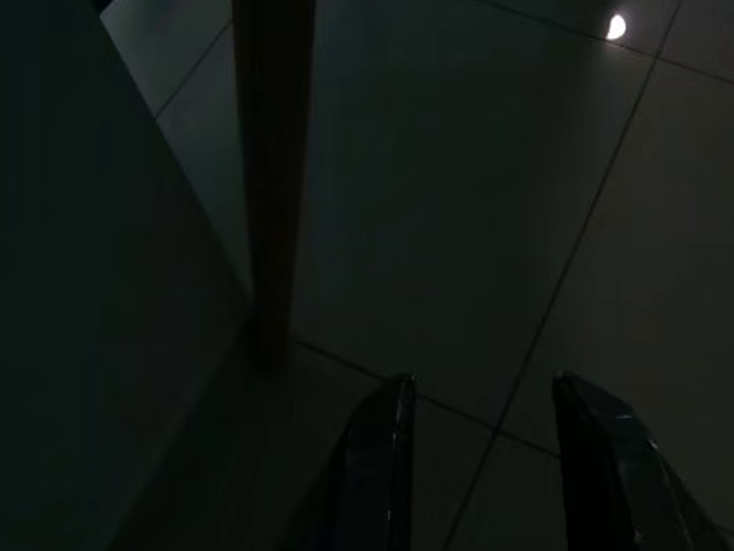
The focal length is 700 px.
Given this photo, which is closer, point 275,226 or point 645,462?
point 645,462

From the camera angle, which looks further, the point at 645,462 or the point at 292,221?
the point at 292,221

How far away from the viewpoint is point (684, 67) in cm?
96.0

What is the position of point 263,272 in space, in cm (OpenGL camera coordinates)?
(-10.4, 0.2, -72.9)

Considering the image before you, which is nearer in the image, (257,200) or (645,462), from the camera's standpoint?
(645,462)

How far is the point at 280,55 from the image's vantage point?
1.620 ft

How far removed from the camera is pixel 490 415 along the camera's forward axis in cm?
78.6

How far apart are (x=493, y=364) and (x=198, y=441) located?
351mm

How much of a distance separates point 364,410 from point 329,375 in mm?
736

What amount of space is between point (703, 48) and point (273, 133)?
722 millimetres

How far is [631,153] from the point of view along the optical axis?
35.97 inches

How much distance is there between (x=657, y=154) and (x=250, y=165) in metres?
0.578

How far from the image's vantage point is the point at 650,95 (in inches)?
37.29

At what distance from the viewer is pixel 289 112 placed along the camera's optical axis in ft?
1.777

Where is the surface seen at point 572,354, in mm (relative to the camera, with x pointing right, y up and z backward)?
(243, -94, -809)

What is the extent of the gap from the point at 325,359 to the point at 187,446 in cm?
18.4

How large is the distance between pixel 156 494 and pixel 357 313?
0.999 feet

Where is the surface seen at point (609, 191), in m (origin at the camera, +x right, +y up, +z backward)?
(0.315, 0.109, -0.895)

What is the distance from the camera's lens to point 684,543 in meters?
0.070

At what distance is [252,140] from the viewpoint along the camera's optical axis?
1.866 feet

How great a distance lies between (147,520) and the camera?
0.777 meters
